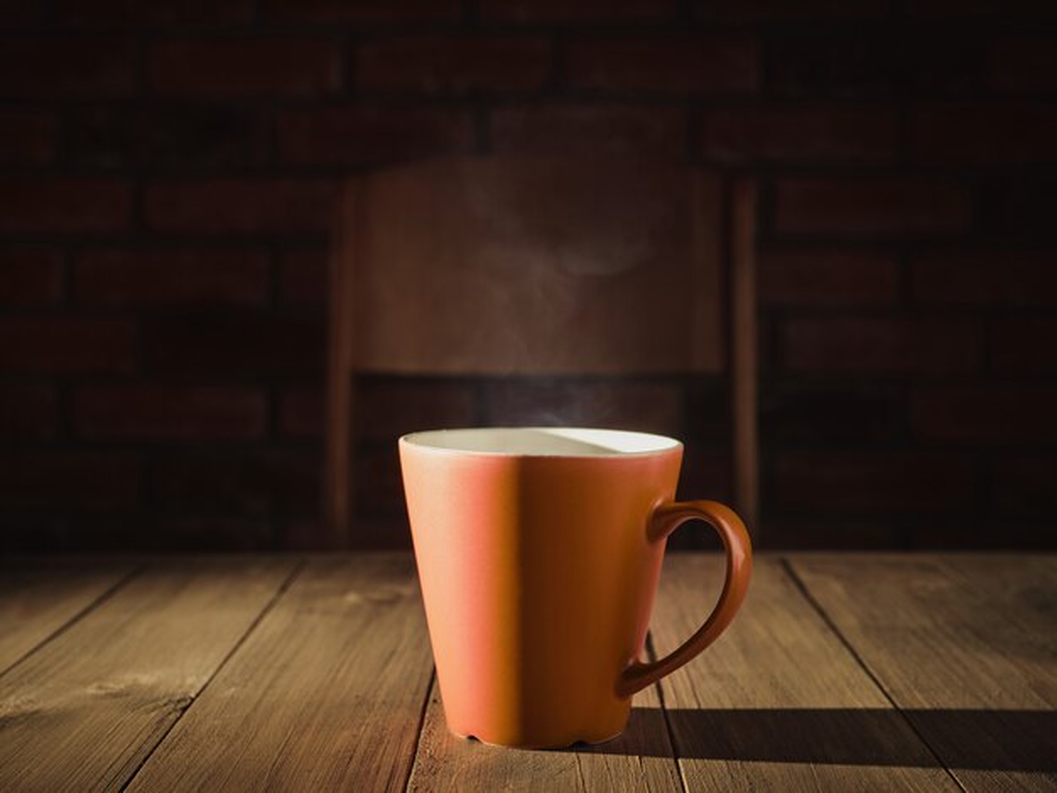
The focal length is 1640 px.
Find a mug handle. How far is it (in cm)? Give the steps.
Location: (725, 601)
Opposite edges: (630, 695), (725, 507)
Size in the image = √((725 - 630)² + (695 - 507)²) = 211 px
Real size ≈ 7.2 cm
Depth = focal length × real size / size in the image = 1640 × 7.2 / 211 = 56.0 cm
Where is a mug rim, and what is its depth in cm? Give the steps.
Location: (566, 434)
Opposite edges: (401, 441), (681, 444)
Size in the image = √((681 - 401)² + (444 - 441)²) = 280 px
Real size ≈ 10.6 cm
Depth = focal length × real size / size in the image = 1640 × 10.6 / 280 = 62.1 cm
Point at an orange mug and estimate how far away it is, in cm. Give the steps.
Location: (549, 576)
Opposite edges: (549, 431), (552, 744)
Size in the image = √((552 - 549)² + (744 - 431)²) = 313 px
Real size ≈ 10.7 cm
Depth = focal length × real size / size in the image = 1640 × 10.7 / 313 = 56.1 cm
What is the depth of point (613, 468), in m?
0.547
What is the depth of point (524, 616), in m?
0.554
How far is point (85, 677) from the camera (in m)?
0.621
